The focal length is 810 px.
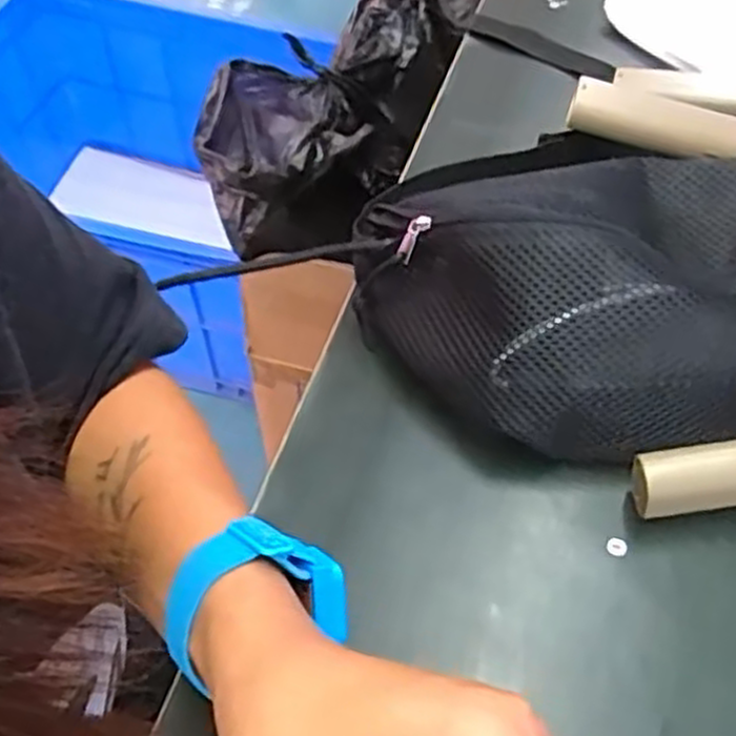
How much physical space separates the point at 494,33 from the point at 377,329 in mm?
310

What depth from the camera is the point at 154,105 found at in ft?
4.638

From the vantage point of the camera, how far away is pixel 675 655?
1.087ft

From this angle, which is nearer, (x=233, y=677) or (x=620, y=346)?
(x=233, y=677)

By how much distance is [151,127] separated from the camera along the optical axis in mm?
1444

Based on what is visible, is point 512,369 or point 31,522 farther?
point 512,369

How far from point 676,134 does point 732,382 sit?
0.184m

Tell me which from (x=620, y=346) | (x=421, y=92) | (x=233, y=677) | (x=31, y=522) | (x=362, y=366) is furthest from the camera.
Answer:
(x=421, y=92)

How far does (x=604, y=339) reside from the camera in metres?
0.360

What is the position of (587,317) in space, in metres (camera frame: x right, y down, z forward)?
(0.099, -0.023, 0.359)

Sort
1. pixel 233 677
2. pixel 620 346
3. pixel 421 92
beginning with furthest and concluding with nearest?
pixel 421 92 > pixel 620 346 > pixel 233 677

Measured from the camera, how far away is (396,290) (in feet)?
1.326

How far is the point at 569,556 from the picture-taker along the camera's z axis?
0.362 m

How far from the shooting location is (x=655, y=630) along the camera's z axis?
338 millimetres

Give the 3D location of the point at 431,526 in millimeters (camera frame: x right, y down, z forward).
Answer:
(31, 76, 381)

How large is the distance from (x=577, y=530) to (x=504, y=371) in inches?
3.23

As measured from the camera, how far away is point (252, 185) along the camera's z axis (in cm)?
65.1

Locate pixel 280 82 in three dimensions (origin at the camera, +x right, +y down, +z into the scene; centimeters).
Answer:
(-7.7, -25.6, 74.1)

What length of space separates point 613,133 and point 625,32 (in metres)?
0.176

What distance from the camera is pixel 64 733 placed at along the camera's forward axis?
241 millimetres

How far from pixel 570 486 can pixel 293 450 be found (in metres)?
0.141

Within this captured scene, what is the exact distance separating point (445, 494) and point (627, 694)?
0.395 ft

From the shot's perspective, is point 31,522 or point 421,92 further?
point 421,92
